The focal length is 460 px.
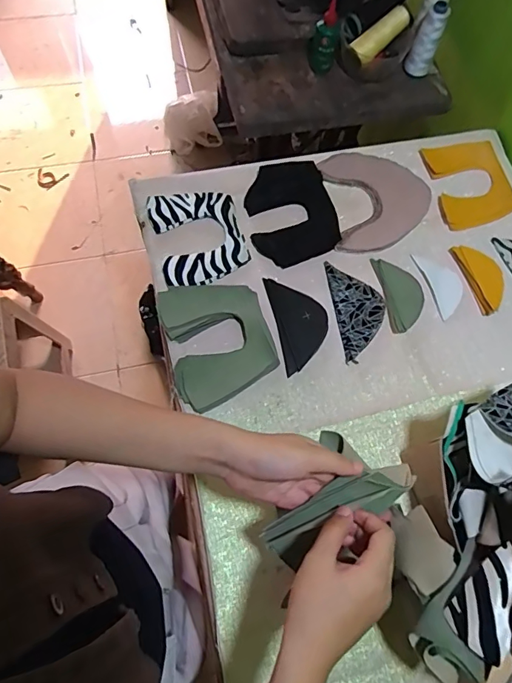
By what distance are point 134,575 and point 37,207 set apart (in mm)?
1446

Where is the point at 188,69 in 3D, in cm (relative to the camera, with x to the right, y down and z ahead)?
(-26.5, -107.7, 181.0)

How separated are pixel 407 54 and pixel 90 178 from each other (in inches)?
45.34

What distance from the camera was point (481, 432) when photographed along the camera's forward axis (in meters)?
0.44

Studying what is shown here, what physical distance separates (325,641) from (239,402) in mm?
307

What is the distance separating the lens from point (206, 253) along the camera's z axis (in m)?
0.66

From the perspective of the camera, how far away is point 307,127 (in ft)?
2.60

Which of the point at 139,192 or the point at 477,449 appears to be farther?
the point at 139,192

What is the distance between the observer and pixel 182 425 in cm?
38.0

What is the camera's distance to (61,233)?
4.943 ft

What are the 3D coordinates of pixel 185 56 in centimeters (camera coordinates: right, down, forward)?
(-28.5, -116.3, 186.3)

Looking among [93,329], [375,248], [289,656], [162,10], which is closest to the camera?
[289,656]

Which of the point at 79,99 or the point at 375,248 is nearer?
the point at 375,248

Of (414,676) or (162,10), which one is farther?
(162,10)

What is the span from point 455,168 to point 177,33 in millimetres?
1638

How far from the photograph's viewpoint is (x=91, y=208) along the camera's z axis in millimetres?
1532

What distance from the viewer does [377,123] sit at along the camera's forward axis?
803 millimetres

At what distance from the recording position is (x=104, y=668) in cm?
28.0

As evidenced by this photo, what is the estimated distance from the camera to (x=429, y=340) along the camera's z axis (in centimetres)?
62.8

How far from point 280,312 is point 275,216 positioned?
6.33 inches

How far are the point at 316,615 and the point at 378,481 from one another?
0.11m

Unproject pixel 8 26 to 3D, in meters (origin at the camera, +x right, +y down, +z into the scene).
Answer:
(-1.021, -1.299, 1.889)

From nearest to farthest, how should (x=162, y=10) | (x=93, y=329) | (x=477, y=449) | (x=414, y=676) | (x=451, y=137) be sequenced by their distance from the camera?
(x=477, y=449), (x=414, y=676), (x=451, y=137), (x=93, y=329), (x=162, y=10)
